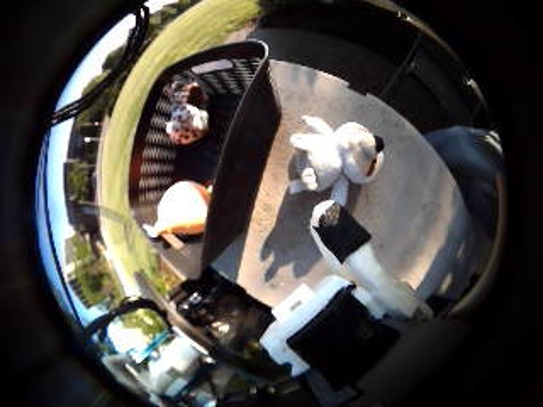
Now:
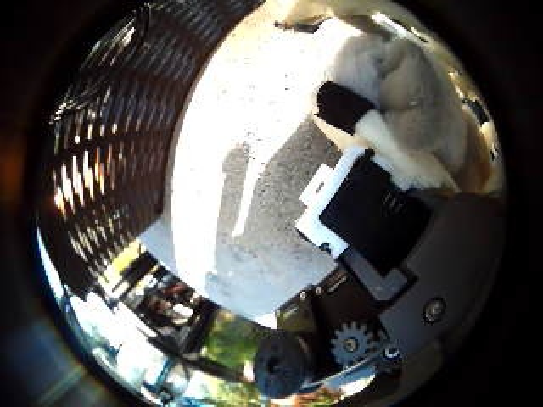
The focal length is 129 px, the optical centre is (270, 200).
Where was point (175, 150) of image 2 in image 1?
[255, 201]
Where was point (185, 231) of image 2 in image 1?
[255, 241]
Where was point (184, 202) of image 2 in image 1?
[258, 225]
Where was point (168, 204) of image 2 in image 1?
[247, 227]
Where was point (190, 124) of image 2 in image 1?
[263, 191]
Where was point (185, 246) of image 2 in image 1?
[252, 251]
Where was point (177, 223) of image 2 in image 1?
[250, 236]
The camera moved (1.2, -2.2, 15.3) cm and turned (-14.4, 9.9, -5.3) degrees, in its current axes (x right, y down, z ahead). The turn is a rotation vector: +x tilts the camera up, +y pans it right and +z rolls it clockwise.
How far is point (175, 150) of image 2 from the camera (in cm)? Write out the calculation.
In image 1: (255, 201)
Lens distortion: too large to triangulate
Estimated depth ≈ 9.4 cm
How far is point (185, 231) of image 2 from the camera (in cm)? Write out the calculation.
In image 1: (255, 241)
Lens distortion: too large to triangulate
Estimated depth ≈ 13.4 cm
